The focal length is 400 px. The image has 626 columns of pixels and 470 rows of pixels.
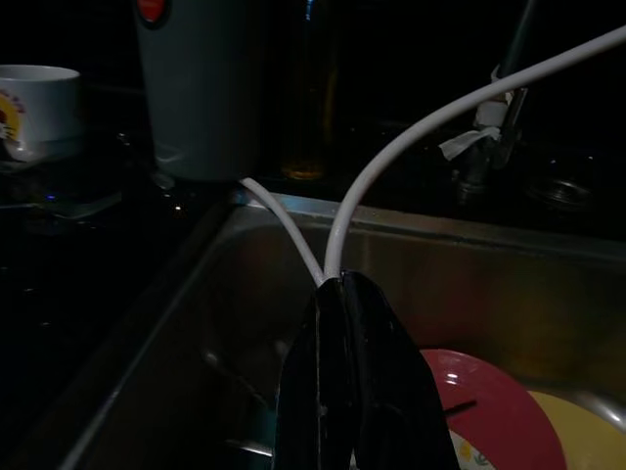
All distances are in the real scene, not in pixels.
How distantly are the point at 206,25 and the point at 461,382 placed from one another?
42.6 centimetres

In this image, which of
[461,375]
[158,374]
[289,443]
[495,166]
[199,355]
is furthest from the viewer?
[461,375]

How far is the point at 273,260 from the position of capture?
0.409 metres

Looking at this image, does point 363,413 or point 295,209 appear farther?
point 295,209

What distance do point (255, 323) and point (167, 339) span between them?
166 millimetres

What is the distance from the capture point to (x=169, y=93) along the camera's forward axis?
0.355 meters

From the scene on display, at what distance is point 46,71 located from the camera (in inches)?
16.18

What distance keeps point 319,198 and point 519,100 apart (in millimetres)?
208

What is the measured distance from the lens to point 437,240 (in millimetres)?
406

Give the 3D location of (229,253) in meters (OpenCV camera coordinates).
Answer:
(-0.078, 0.023, 0.374)

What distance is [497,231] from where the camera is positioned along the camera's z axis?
1.355 ft

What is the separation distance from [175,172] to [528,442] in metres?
0.424

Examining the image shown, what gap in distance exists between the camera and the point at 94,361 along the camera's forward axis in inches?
8.13

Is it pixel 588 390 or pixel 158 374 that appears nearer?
pixel 158 374

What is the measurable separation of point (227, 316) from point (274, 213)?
0.112 m

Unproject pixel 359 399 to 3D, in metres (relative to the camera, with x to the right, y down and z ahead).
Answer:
(0.008, 0.028, 0.066)

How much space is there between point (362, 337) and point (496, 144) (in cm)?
35.8

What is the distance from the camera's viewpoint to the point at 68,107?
1.280 feet

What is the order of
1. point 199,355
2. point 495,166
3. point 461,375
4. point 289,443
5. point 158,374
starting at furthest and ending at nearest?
point 461,375
point 495,166
point 199,355
point 158,374
point 289,443

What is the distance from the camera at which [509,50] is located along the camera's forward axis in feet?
1.240

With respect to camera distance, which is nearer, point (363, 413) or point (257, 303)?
point (363, 413)

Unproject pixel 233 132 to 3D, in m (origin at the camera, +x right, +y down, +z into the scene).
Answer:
(-0.075, -0.092, 0.381)

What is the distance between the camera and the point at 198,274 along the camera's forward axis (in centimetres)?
32.3
